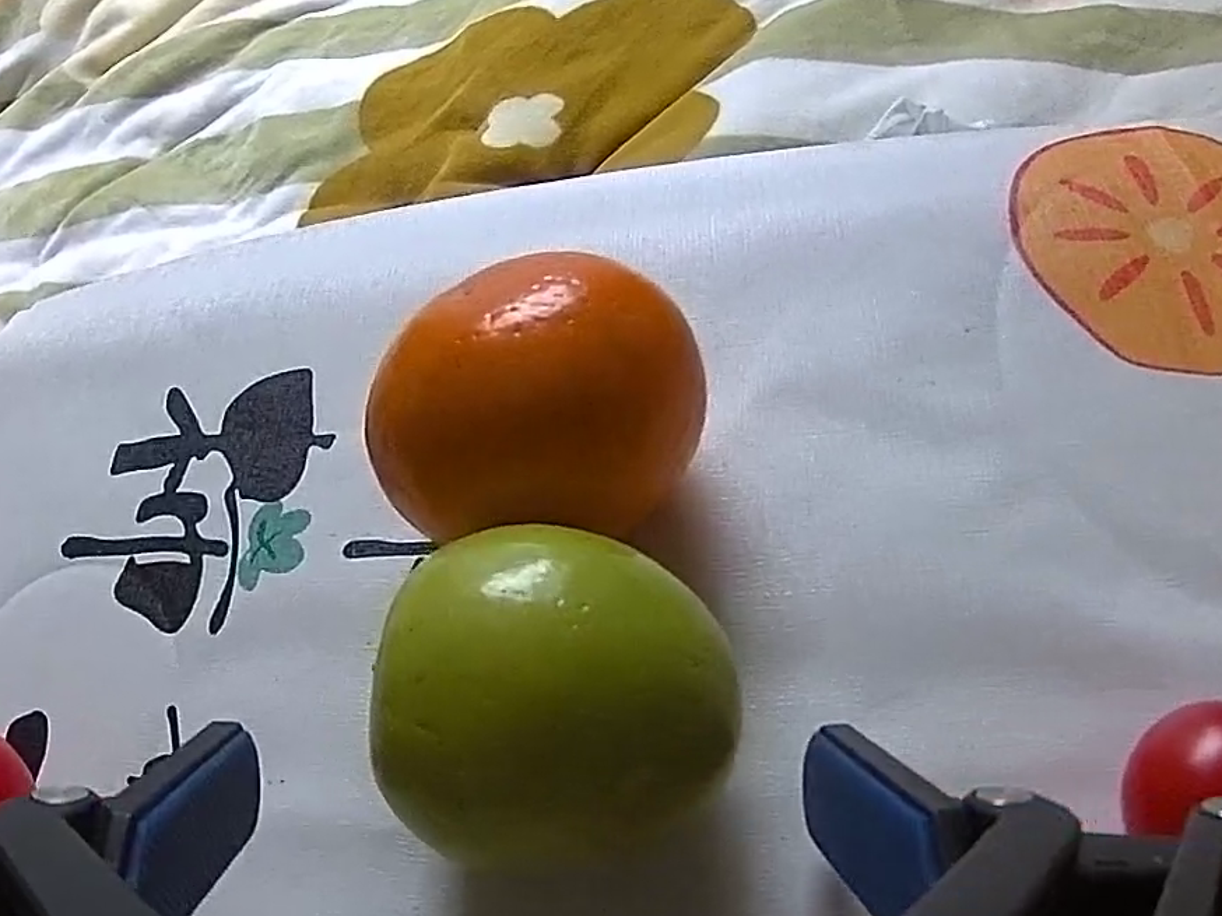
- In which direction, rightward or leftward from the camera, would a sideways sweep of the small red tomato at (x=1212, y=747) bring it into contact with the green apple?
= leftward
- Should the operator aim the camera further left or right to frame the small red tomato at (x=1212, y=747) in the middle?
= right
